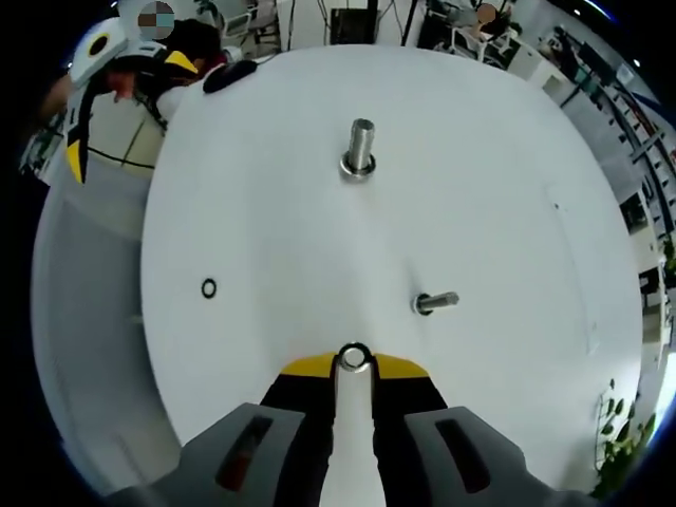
Estimate how far from the lens the surface at <511, 174> is.
0.24 metres.
From the viewpoint of this shot, is the surface at <464, 393> under 0.08 metres away? True or false?
False.
depth check: the surface at <351, 383> vs the surface at <468, 211>, which is farther
The surface at <468, 211>.
The surface at <436, 107> is how far from the camera?
0.27 metres.
distance from camera to the surface at <534, 312>?
0.19 metres.
